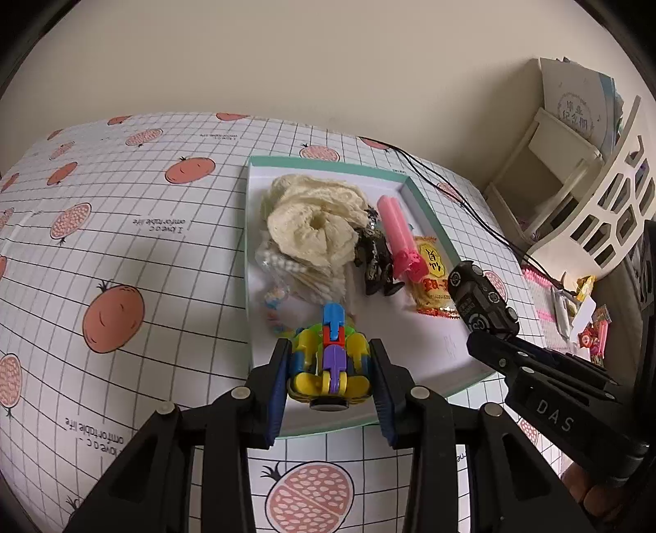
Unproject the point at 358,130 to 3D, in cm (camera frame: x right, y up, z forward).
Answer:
(6.8, 32.8, 47.3)

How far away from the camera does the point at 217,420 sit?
0.205 feet

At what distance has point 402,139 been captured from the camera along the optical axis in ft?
1.588

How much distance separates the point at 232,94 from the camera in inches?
15.04

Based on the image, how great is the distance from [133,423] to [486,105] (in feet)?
2.503

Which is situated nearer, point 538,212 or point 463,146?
point 463,146

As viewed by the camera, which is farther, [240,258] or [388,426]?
[240,258]

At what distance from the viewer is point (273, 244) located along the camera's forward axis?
0.188m

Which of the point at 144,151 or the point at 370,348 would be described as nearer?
the point at 370,348

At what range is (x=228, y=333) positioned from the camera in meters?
0.185

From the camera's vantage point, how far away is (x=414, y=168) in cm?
42.2

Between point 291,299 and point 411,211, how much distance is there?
23.0cm

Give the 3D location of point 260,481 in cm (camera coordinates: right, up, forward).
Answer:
(-4.6, -13.8, 13.0)

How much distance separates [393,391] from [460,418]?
1.06 inches

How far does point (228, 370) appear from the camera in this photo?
0.556 ft

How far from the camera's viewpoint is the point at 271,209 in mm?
232

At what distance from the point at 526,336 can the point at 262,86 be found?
63.9 cm

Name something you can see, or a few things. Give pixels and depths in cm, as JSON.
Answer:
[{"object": "colourful block toy", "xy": [328, 361], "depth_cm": 9.4}]
